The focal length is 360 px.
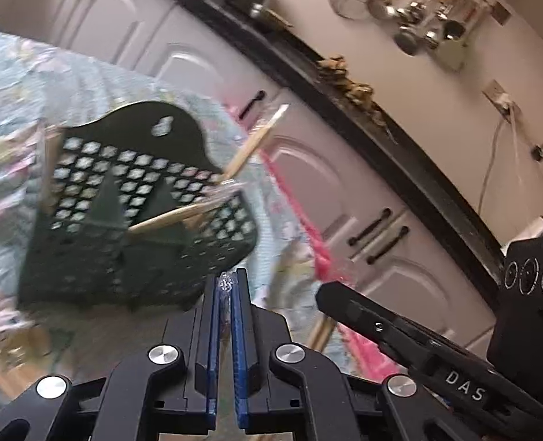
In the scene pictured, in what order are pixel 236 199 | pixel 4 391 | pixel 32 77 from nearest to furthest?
1. pixel 4 391
2. pixel 236 199
3. pixel 32 77

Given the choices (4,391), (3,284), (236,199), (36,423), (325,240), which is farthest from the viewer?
(325,240)

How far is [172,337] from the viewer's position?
0.289 feet

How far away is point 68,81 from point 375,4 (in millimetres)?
1104

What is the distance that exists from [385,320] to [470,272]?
68.1 centimetres

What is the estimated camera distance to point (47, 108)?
37.3 cm

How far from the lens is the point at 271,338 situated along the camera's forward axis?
0.091 metres

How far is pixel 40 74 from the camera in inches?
15.98

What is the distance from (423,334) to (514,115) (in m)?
1.281

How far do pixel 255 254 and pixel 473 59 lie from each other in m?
1.126

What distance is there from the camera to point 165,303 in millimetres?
320

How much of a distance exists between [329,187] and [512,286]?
0.627 metres

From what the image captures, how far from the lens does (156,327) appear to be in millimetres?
296

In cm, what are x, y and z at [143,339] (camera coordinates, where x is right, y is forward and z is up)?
(-10.6, 27.8, -10.3)

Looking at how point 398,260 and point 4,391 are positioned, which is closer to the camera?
point 4,391

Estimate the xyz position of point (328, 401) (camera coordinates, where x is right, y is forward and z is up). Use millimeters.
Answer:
(13, 66, -37)

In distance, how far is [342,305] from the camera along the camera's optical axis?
18.6 centimetres

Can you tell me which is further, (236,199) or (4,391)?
(236,199)

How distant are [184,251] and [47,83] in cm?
36.0

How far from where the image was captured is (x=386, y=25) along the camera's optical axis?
3.649ft

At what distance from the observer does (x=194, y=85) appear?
0.852 metres

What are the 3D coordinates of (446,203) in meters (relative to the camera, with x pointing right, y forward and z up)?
(0.545, 1.014, 0.045)

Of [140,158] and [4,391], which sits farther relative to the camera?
[140,158]
